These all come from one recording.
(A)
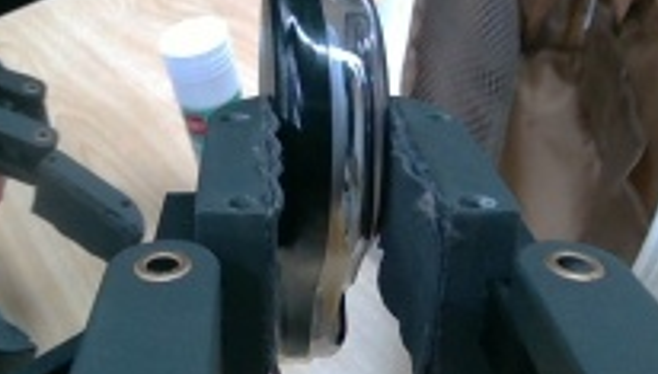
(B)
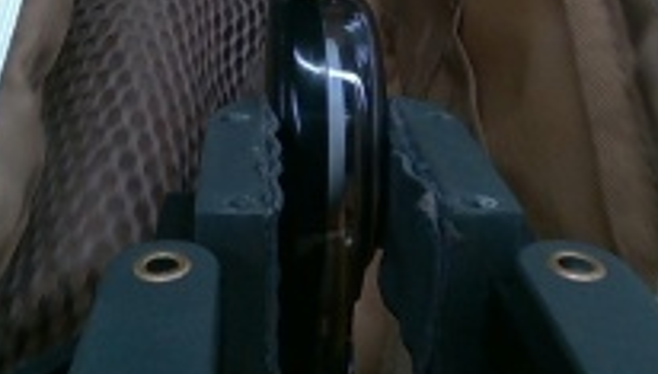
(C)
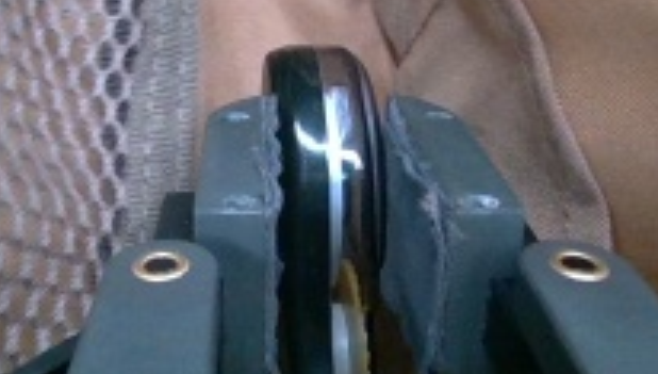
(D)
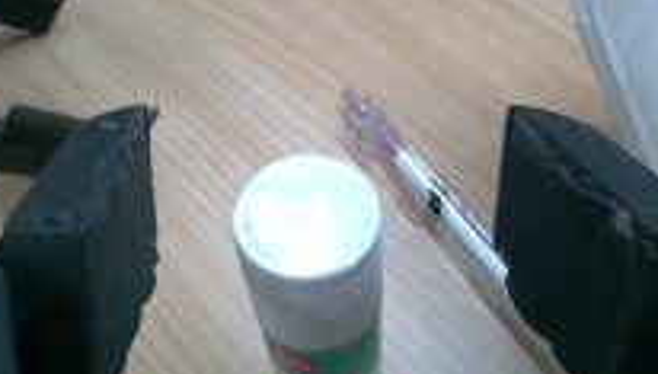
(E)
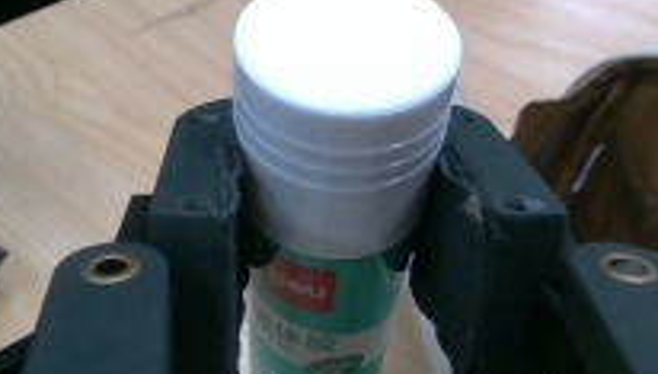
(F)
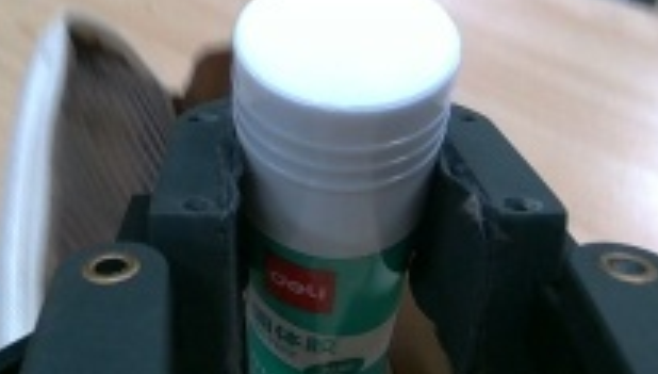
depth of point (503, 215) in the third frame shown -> 0.080 m
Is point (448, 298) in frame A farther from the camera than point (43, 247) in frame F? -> No
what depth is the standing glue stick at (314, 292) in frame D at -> 0.116 m
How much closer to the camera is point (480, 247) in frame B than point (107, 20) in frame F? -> 0.310 m
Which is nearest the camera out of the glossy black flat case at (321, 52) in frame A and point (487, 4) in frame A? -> The glossy black flat case at (321, 52) in frame A
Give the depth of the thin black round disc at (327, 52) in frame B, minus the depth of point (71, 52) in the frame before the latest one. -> -0.314 m
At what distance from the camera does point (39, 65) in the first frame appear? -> 0.449 m
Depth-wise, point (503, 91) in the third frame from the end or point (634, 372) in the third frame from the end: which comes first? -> Point (634, 372) in the third frame from the end
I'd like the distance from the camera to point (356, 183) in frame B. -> 0.092 m
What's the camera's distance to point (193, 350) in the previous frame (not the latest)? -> 0.082 m
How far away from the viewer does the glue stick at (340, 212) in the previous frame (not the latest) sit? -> 0.086 m
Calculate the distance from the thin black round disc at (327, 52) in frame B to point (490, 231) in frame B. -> 0.033 m
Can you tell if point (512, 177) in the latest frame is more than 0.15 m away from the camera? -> No
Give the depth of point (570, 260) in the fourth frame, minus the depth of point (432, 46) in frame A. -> -0.168 m
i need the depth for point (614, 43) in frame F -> 0.403 m
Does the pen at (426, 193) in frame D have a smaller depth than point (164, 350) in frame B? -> No
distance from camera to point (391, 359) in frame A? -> 0.255 m
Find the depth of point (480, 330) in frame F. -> 0.083 m
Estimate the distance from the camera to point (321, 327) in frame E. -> 0.100 m
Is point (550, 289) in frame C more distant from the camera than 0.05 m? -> Yes
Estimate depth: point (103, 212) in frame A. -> 0.207 m
